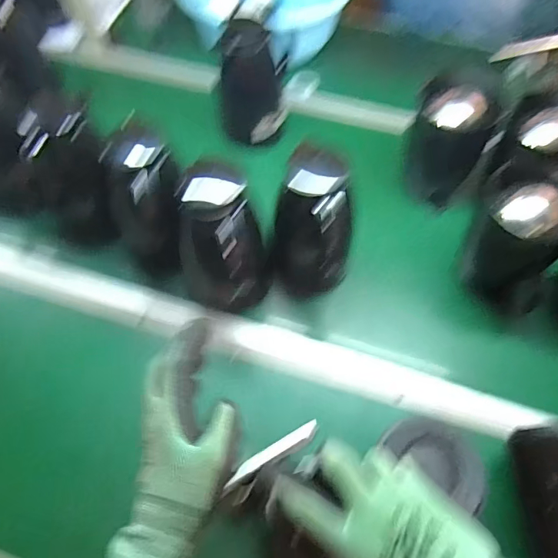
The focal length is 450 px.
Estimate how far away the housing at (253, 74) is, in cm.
78.1
